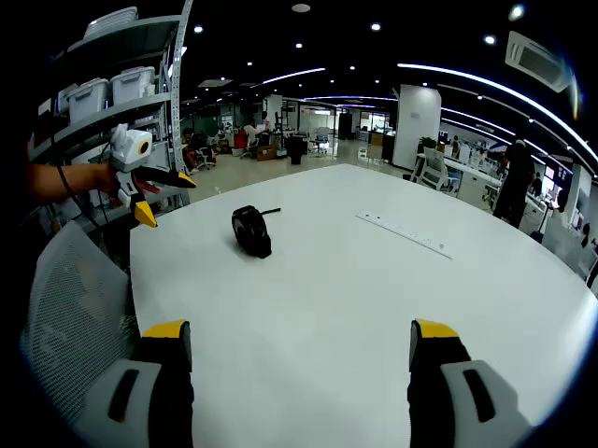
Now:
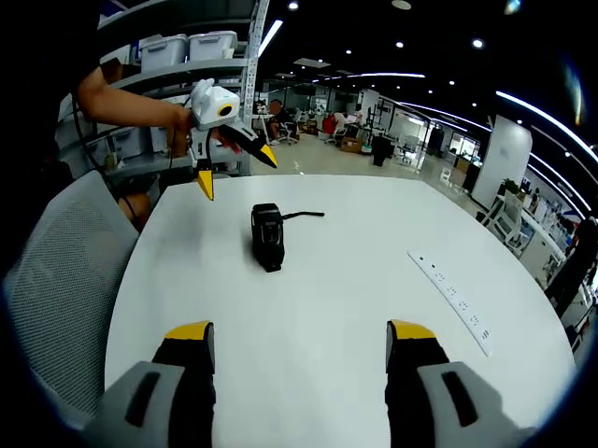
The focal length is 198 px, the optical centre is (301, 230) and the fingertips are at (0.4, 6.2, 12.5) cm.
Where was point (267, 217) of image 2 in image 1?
[251, 216]
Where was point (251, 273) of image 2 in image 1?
[250, 263]
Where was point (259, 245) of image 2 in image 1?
[249, 239]
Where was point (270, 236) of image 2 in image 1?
[259, 229]
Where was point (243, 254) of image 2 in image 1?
[235, 254]
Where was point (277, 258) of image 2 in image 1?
[266, 245]
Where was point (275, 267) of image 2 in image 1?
[267, 253]
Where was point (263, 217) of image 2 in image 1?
[248, 216]
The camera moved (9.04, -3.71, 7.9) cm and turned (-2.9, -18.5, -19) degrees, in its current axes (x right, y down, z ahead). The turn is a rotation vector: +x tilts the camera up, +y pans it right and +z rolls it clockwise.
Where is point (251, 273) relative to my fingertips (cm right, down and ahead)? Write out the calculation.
In image 1: (250, 263)
Lens distortion: small
Corrected for the turn = (250, 263) rotated by (2.9, 18.5, 19) degrees = (308, 245)
Disparity in x = 308 − 251 = 57 px
Pixels from centre = 308 − 301 = 7 px
Depth = (focal length × move right − pixels from centre × move ahead) ÷ disparity = (198 × 9.04 − 7 × 7.9) ÷ 57 = (1789.92 − 55.3) ÷ 57 = 1734.62 ÷ 57 = 30.4 cm
Right of the camera ≈ -8.0 cm
Down from the camera ≈ 6.7 cm
Offset = (right, down, depth) − fingertips = (-8.0, 6.7, 30.4) − (0.4, 6.2, 12.5) = (-8.4, 0.5, 17.9) cm
Is that point where the fingertips would close? no
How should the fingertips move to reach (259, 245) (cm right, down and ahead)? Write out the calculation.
In image 1: (249, 239)
Lens distortion: small
Corrected for the turn = (249, 239) rotated by (2.9, 18.5, 19) degrees = (315, 222)
Disparity in x = 315 − 259 = 56 px
Pixels from centre = 315 − 301 = 14 px
Depth = (focal length × move right − pixels from centre × move ahead) ÷ disparity = (198 × 9.04 − 14 × 7.9) ÷ 56 = (1789.92 − 110.6) ÷ 56 = 1679.32 ÷ 56 = 30.0 cm
Right of the camera ≈ -6.6 cm
Down from the camera ≈ 2.2 cm
Offset = (right, down, depth) − fingertips = (-6.6, 2.2, 30.0) − (0.4, 6.2, 12.5) = (-7.0, -4.0, 17.5) cm
Is that point where the fingertips would close? no
